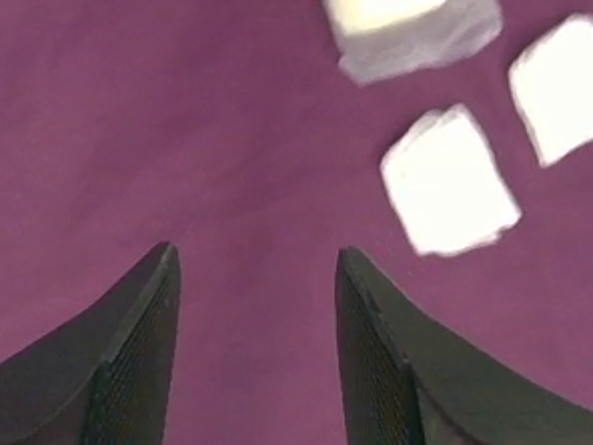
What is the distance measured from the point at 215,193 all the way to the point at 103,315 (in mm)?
302

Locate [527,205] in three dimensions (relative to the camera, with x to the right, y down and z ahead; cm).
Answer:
(13.4, -1.1, 46.2)

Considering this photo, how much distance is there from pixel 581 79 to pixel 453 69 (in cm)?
7.3

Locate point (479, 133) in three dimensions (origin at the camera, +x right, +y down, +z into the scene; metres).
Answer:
(0.102, -0.050, 0.439)

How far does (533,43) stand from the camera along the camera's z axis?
16.90 inches

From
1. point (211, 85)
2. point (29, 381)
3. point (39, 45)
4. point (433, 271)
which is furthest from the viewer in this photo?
point (433, 271)

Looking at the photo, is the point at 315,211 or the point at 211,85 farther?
the point at 315,211

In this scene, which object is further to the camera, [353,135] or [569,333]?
[569,333]

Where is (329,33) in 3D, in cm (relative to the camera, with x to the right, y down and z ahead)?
(1.7, -9.8, 39.8)

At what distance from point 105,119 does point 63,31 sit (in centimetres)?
4.7

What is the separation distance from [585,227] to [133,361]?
1.407ft

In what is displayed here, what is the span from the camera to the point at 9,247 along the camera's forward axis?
15.12 inches

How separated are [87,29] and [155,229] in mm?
107

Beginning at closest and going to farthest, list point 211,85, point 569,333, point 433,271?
point 211,85
point 433,271
point 569,333

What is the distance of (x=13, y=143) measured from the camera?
370 millimetres

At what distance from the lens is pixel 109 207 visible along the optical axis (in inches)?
15.46

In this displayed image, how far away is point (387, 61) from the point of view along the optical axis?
39.6cm

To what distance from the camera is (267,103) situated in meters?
0.40

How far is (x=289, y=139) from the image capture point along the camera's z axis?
40.9cm

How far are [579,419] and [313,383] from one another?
387 millimetres

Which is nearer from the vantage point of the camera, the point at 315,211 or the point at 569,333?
the point at 315,211

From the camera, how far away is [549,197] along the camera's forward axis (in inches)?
18.30

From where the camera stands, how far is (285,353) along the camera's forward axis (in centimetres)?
44.5
